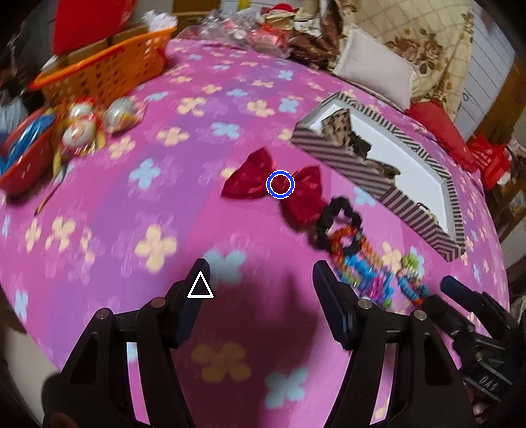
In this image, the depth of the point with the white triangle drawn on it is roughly 97 millimetres.
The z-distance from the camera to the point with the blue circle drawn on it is 194 millimetres.
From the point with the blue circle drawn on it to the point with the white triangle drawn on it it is 128 millimetres.
